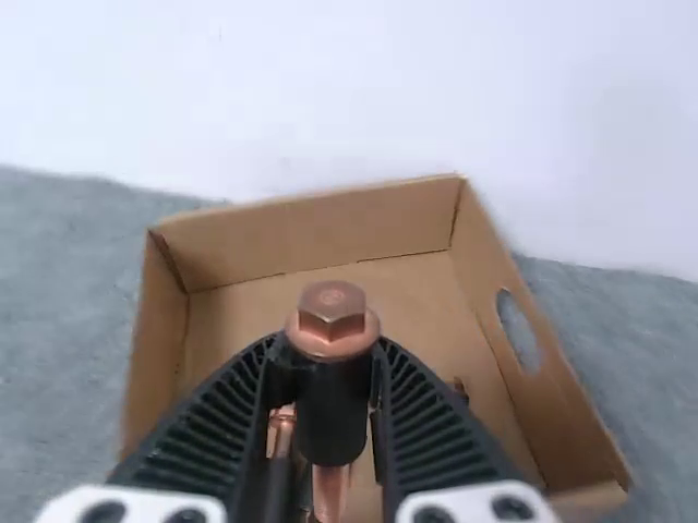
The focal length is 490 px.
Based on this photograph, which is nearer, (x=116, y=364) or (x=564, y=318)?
(x=116, y=364)

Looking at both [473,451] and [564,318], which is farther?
[564,318]

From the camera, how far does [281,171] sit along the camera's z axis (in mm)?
364

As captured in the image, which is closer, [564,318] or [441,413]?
[441,413]

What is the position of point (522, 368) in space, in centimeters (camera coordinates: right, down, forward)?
(9.0, 5.9, 27.3)

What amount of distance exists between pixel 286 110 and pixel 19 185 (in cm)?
25.0

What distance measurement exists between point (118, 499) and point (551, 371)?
0.702 ft

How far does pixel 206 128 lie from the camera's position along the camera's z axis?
1.148 feet

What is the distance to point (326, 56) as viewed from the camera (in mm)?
291

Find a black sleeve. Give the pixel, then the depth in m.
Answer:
[329,418], 0.121 m

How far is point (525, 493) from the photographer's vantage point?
0.08 meters

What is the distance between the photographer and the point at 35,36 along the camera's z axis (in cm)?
32.3

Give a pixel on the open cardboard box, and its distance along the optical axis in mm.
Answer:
[307, 233], 315 mm

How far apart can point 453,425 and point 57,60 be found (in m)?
0.37

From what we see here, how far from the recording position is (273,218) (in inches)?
11.85

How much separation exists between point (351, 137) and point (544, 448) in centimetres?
21.8

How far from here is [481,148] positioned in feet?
1.02

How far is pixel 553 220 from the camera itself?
339 millimetres

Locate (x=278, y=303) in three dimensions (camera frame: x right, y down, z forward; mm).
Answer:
(-54, 28, 328)
